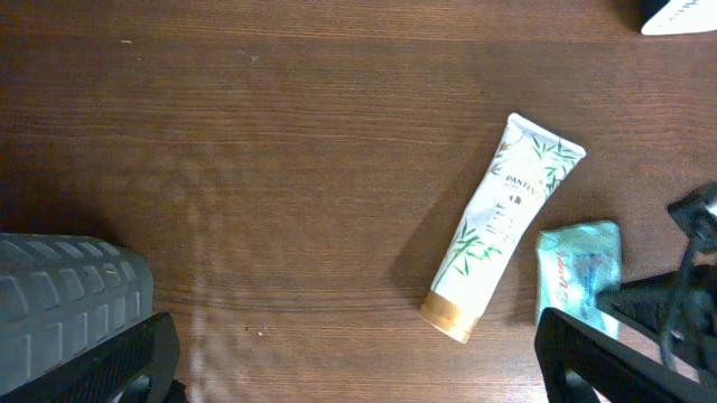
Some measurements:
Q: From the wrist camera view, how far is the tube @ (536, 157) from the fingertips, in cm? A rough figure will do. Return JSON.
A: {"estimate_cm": 30}
